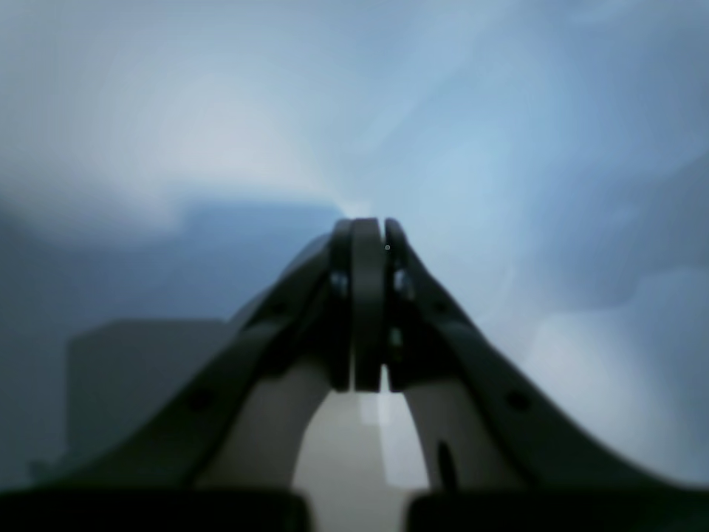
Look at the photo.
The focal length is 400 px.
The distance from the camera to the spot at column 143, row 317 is 124 mm.
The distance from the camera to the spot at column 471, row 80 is 126 mm.
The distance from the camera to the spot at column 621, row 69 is 128 mm.
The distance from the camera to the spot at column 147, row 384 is 124 mm.
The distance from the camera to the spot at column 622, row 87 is 129 mm.
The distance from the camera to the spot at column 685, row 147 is 130 mm.
